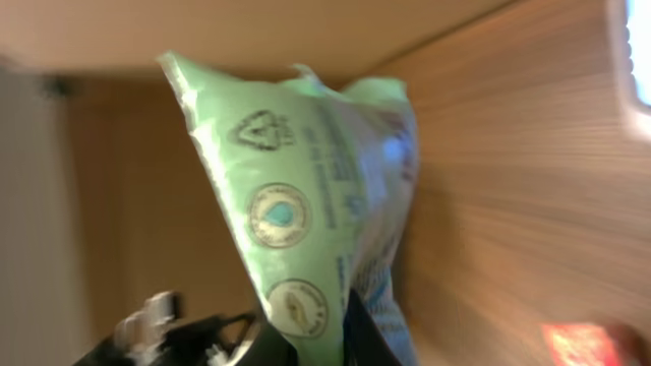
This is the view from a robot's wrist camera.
From the camera, how far is the spot at pixel (608, 133)?
27.4 cm
Need depth of the spot at pixel (42, 102) from the camera.
71.6 cm
In the actual world, the spot at pixel (42, 102) is how far from the spot at pixel (198, 34)?
48.2 cm
